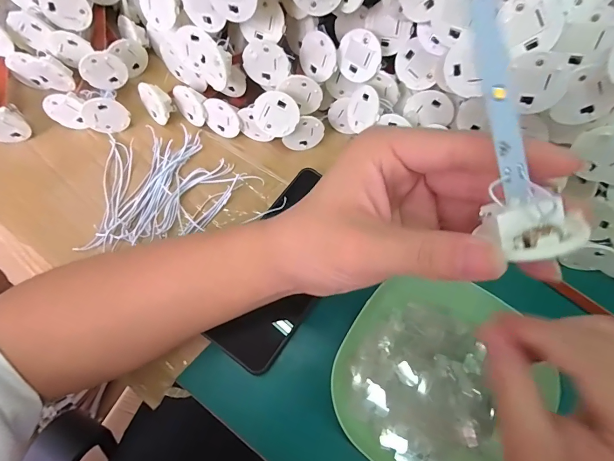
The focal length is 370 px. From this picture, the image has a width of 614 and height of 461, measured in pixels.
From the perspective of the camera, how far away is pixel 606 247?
28.1 centimetres

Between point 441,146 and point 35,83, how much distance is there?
0.41 metres

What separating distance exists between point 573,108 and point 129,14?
414 mm

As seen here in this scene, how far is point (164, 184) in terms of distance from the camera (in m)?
0.33

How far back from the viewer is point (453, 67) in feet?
0.82

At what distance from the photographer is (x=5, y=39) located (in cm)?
33.3

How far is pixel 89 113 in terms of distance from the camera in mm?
328

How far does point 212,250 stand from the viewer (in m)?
0.21

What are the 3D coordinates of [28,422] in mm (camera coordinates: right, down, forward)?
(-181, 125, 240)

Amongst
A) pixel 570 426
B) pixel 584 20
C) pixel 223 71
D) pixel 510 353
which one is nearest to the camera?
pixel 570 426

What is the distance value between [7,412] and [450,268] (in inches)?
10.49

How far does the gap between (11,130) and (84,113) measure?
0.07 meters

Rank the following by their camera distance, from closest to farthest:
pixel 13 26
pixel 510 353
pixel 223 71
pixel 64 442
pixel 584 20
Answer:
pixel 510 353
pixel 584 20
pixel 223 71
pixel 13 26
pixel 64 442

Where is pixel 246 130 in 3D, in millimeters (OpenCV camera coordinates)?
(-57, -93, 343)

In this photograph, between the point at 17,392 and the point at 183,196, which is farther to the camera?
the point at 183,196

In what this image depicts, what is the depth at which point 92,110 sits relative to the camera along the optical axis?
12.83 inches

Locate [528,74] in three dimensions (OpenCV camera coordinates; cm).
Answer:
(13.4, -9.4, 22.0)

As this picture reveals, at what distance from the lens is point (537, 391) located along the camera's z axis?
16.8cm

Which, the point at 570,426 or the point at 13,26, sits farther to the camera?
the point at 13,26

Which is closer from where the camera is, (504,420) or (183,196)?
(504,420)

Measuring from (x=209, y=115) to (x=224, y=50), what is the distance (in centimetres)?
6.4

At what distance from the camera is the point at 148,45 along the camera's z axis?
0.38 meters

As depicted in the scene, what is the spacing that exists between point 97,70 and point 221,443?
16.04 inches
